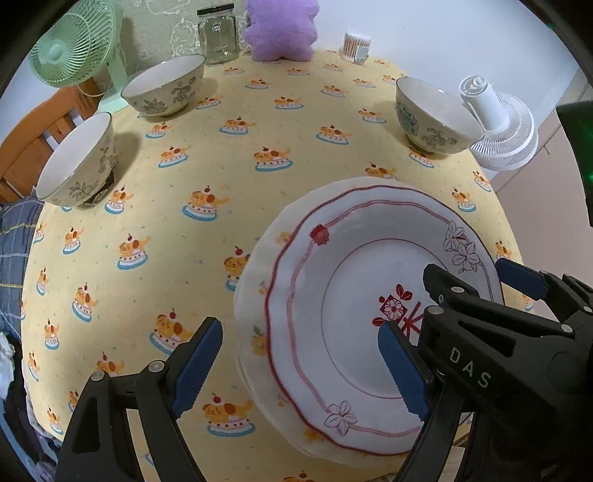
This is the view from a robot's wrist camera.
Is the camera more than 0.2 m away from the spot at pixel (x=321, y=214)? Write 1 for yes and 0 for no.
0
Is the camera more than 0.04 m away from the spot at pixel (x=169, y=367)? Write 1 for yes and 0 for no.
1
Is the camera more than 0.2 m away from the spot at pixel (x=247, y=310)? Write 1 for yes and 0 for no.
0
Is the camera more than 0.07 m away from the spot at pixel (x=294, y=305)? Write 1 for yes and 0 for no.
1
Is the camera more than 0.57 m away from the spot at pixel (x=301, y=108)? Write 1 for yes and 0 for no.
0
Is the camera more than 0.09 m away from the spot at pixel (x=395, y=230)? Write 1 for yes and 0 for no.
1
